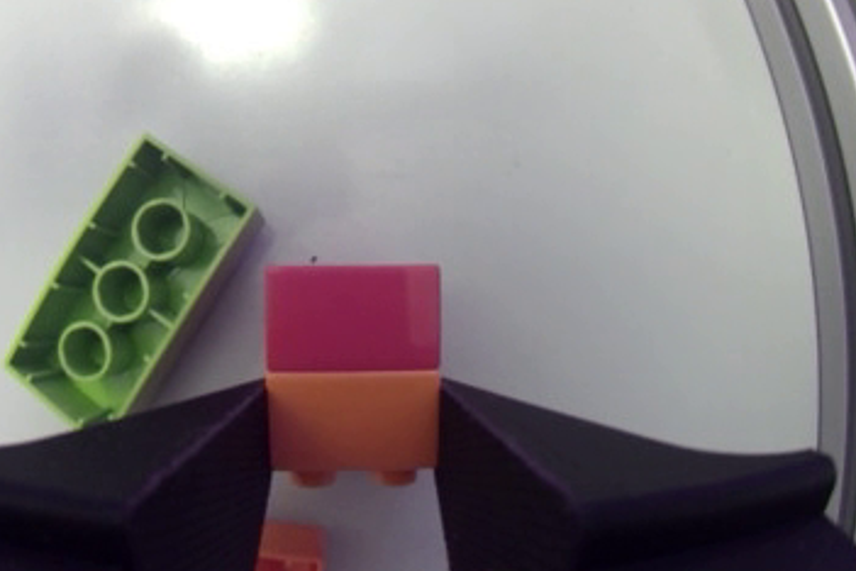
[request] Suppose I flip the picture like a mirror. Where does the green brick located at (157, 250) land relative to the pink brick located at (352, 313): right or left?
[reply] right
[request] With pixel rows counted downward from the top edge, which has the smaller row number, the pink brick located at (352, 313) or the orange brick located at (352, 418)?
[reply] the pink brick
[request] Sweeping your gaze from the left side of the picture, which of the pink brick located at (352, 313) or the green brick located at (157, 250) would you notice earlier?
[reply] the green brick
